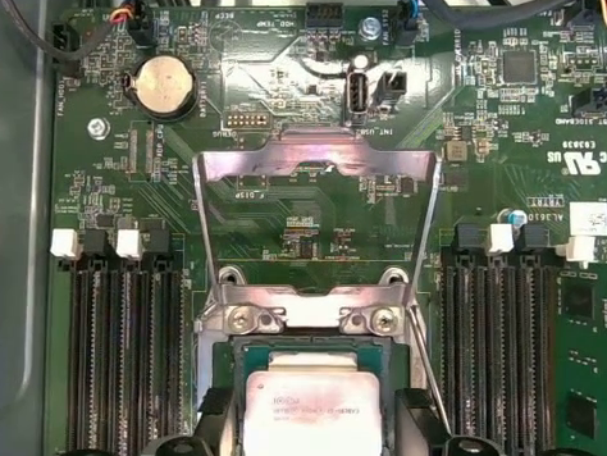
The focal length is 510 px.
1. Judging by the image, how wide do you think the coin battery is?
2.2 centimetres.
